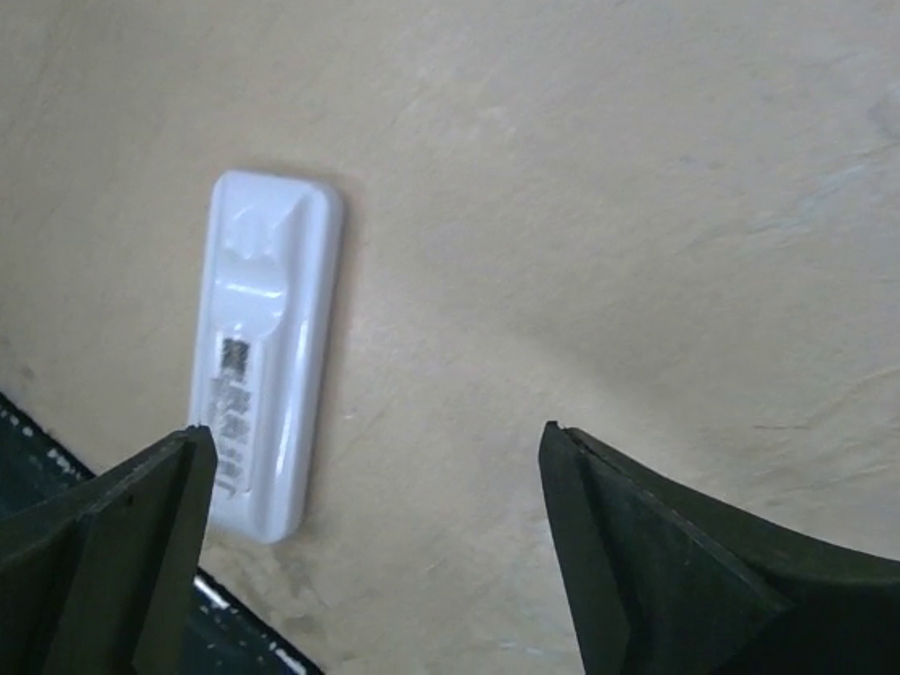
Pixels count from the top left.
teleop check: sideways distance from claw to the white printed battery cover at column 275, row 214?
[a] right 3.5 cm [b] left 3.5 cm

[b] left 3.5 cm

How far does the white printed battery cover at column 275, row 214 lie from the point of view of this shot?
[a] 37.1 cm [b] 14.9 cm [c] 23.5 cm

[c] 23.5 cm

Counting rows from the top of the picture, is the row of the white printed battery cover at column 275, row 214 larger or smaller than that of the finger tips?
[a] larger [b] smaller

[b] smaller

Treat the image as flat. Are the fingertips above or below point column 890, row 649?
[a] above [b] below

[a] above

